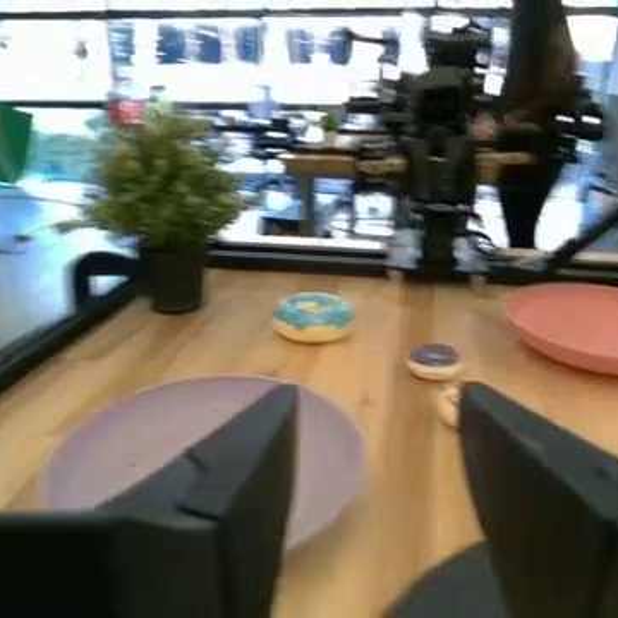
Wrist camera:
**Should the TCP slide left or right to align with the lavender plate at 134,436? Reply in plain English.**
Aligning the TCP with the lavender plate at 134,436 requires a shift to the left.

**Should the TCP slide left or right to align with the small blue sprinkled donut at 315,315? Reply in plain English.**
Aligning the TCP with the small blue sprinkled donut at 315,315 requires a shift to the left.

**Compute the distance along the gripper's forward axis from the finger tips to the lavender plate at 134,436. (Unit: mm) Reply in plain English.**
The fingertips would draw level with the lavender plate at 134,436 after a forward move of 238 millimeters.

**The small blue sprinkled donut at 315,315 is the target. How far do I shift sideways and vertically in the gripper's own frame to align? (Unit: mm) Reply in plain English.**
In the gripper frame, pointing the fingers straight at the small blue sprinkled donut at 315,315 calls for a shift of 29 millimeters left and 135 millimeters down.

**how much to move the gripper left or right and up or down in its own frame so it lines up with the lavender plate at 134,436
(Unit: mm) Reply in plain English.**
In the gripper frame, pointing the fingers straight at the lavender plate at 134,436 calls for a shift of 149 millimeters left and 156 millimeters down.

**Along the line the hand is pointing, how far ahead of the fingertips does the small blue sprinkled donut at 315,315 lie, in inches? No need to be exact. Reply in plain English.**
Projected onto the approach axis, the distance from the fingertips to the small blue sprinkled donut at 315,315 comes to 17 inches.

